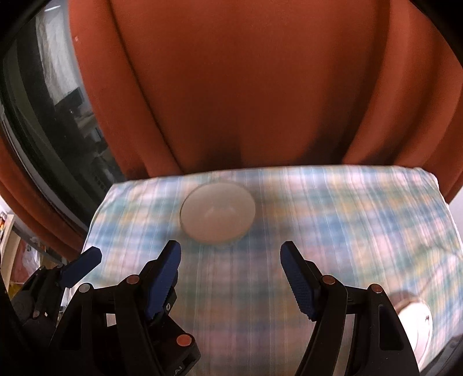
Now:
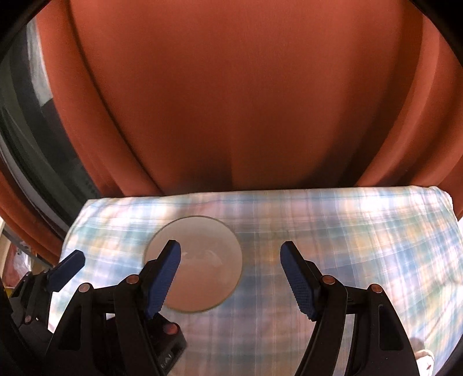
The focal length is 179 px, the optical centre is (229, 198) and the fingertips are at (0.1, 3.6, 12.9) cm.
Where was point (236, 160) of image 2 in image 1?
[245, 143]
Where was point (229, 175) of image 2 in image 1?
[238, 153]
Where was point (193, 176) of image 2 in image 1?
[209, 156]
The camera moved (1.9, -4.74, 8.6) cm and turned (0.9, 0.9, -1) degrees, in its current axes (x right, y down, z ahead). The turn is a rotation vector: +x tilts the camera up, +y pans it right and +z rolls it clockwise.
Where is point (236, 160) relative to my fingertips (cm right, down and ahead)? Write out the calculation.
Match in image 1: (245, 143)
Lens distortion: too large to triangulate
Estimated depth ≈ 27.9 cm
Right of the camera = (x - centre x) · depth / focal length = (236 - 229) · 27.9 / 179 = 1.1 cm
Down from the camera = (y - centre y) · depth / focal length = (160 - 198) · 27.9 / 179 = -5.9 cm
Offset = (right, down, depth) - fingertips = (1.1, -5.9, 27.9) - (0.1, 3.6, 12.9) = (1.0, -9.5, 15.0) cm
Between the fingers? no
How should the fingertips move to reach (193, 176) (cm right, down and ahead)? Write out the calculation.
Match in image 1: (209, 156)
Lens distortion: small
With the camera's turn undone = (209, 156) rotated by (-0.9, -0.9, 1) degrees = (207, 159)
Disparity in y = 159 - 176 = -17 px
Pixels from centre = 159 - 198 = -39 px
Depth = (focal length · move down - pixels from centre · move ahead) / disparity = (179 · (-4.74) - (-39) · 8.6) / (-17) = (-848.46 - (-335.4)) / (-17) = -513.06 / (-17) = 30.2 cm
Right of the camera ≈ -6.3 cm
Down from the camera ≈ -3.8 cm
Offset = (right, down, depth) - fingertips = (-6.3, -3.8, 30.2) - (0.1, 3.6, 12.9) = (-6.4, -7.4, 17.3) cm
Between the fingers? no
